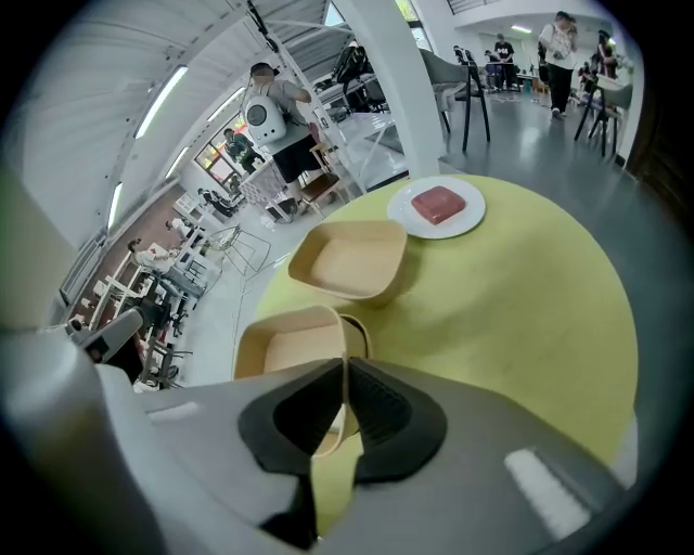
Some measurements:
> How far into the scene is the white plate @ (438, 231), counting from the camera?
About 8.1 inches.
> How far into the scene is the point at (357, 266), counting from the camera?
About 9.6 inches.
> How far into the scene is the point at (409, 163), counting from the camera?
About 43.8 inches.
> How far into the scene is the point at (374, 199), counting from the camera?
About 12.2 inches.
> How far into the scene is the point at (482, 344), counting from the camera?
About 5.2 inches.
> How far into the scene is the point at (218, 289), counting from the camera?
About 87.2 inches.
